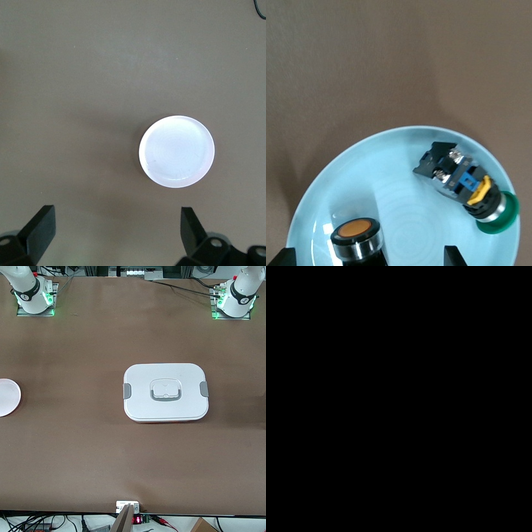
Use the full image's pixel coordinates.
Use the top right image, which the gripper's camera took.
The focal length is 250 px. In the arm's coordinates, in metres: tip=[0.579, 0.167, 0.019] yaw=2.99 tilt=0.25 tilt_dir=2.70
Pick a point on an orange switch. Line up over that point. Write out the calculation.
Orange switch: at (362, 252)
Spot straight below the gripper: (371, 251)
Gap right in the image ≈ -0.006 m
Gap up in the image ≈ 0.002 m
Image right, in the arm's axes = (cos(yaw), sin(yaw)) = (cos(2.99), sin(2.99)) = (-0.989, 0.151)
Image up, in the arm's axes = (-sin(yaw), cos(yaw)) = (-0.151, -0.989)
Move = gap right × image right + gap up × image up = -0.006 × (-0.989, 0.151) + 0.002 × (-0.151, -0.989) = (0.006, -0.003) m
Goal = tip + move = (0.579, 0.167) + (0.006, -0.003) = (0.585, 0.164) m
Distance to move = √(0.006² + (-0.003)²) = 0.007 m
Lined up before moving (within 0.02 m)? 0.007 < 0.02, so yes
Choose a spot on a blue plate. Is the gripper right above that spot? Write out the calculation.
Blue plate: at (399, 187)
Spot straight below the gripper: (371, 251)
Gap right in the image ≈ 0.028 m
Gap up in the image ≈ 0.033 m
Image right, in the arm's axes = (cos(yaw), sin(yaw)) = (cos(2.99), sin(2.99)) = (-0.989, 0.151)
Image up, in the arm's axes = (-sin(yaw), cos(yaw)) = (-0.151, -0.989)
Move = gap right × image right + gap up × image up = 0.028 × (-0.989, 0.151) + 0.033 × (-0.151, -0.989) = (-0.033, -0.028) m
Goal = tip + move = (0.579, 0.167) + (-0.033, -0.028) = (0.546, 0.139) m
Distance to move = √((-0.033)² + (-0.028)²) = 0.043 m
Lined up (within 0.02 m)? 0.043 ≥ 0.02, so no
